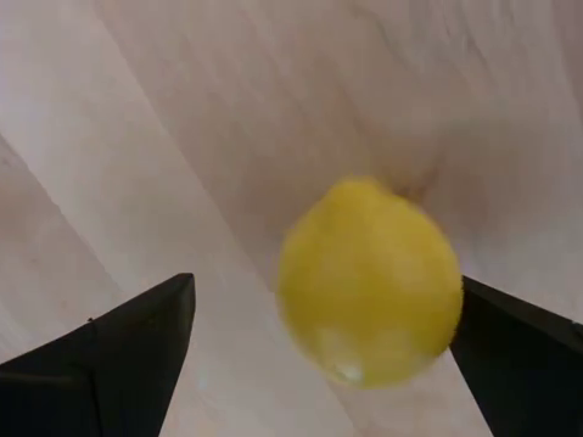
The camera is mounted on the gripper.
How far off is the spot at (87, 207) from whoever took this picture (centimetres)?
About 12 centimetres from the camera.
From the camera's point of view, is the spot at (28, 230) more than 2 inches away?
yes
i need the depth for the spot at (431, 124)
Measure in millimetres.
I'd say 104 millimetres.
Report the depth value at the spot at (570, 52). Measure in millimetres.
Maybe 95 millimetres.
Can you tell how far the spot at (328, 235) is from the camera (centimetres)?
Somewhere near 9 centimetres.
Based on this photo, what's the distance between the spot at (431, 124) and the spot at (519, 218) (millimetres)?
It's about 38 millimetres.
